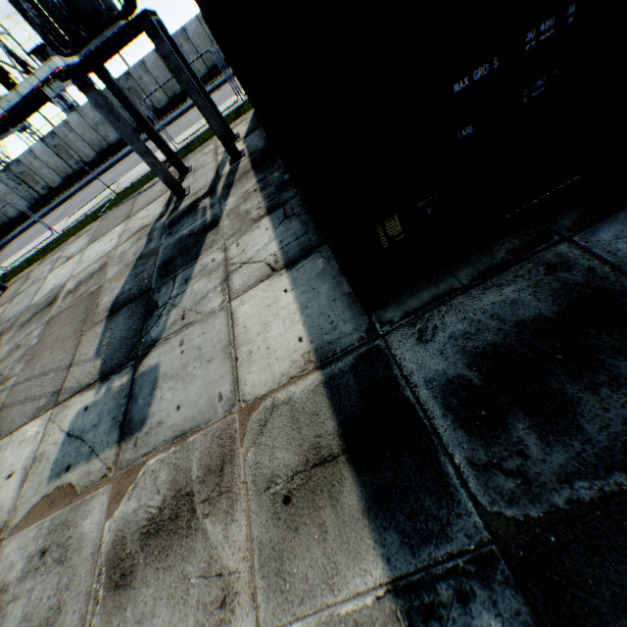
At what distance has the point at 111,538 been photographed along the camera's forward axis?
11.6ft

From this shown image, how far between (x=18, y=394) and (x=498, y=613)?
9175 mm

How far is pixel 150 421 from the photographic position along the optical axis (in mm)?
4383

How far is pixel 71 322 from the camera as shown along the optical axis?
26.3ft

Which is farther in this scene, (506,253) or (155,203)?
(155,203)

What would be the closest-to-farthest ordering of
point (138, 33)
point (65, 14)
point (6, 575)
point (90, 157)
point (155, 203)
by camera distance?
1. point (6, 575)
2. point (65, 14)
3. point (138, 33)
4. point (155, 203)
5. point (90, 157)

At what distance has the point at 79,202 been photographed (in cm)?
2067

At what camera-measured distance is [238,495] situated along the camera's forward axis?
313 cm

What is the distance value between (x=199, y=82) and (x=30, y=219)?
83.9ft

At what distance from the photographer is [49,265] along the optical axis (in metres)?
12.9

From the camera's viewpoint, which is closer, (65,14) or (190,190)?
(65,14)

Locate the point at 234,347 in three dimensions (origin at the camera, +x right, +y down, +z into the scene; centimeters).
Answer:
(-113, 48, 449)

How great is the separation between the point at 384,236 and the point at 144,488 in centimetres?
398

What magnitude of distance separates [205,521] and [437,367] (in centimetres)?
274

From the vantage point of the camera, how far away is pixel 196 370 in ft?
15.0

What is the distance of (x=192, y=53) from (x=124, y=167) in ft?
33.1

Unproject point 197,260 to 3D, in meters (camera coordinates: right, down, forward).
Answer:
(-2.50, -1.15, 6.75)

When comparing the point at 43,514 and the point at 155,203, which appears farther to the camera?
the point at 155,203

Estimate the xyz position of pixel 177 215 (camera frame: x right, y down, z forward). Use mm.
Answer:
(-3960, -2873, 9148)

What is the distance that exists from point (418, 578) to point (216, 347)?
3589 mm

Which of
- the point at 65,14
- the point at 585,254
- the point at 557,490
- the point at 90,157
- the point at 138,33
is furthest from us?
the point at 90,157

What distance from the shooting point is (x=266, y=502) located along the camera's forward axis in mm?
2955

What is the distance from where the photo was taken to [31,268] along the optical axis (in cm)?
1420
